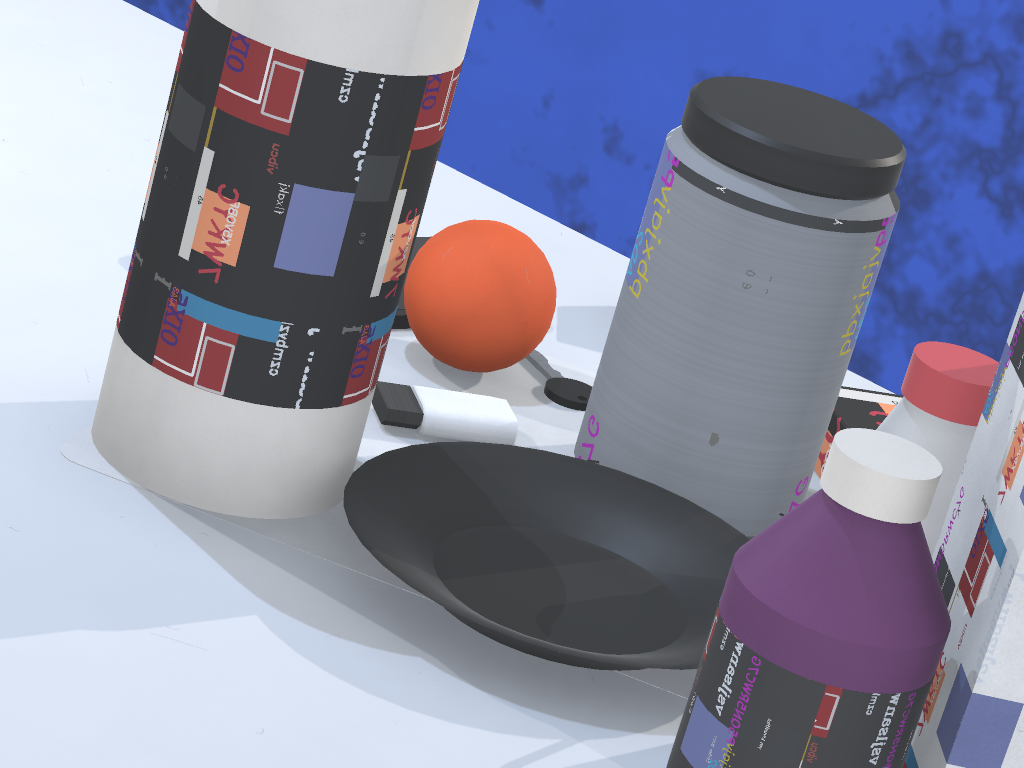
Question: Of the bottle seen at (826, 624) and the key seen at (561, 385), which sits deeper in the scene?
Answer: The key.

Question: How far do you reckon the plate seen at (547, 551) is from the jar seen at (744, 297)?
Answer: 10.8 centimeters

Question: I'd like the distance from the camera to the plate seen at (547, 551).
Answer: Close to 108.1 centimeters.

Question: The bottle seen at (826, 624) to the key seen at (561, 385), how far?
Answer: Straight line: 37.7 centimeters.

Question: Would the jar seen at (744, 297) be more than 40 centimeters from the camera in this shot?
Answer: Yes

Question: What depth would a depth sensor at the camera report for the spot at pixel (258, 660)?
Answer: Roughly 96.7 centimeters from the viewpoint.

Question: How far would I have to move to get from the spot at pixel (258, 660) to the spot at pixel (599, 399) in a straight line?
Answer: Best guess: 21.5 centimeters.

Question: Distance from the spot at pixel (893, 181) to the spot at pixel (241, 178)?
Answer: About 23.1 centimeters.

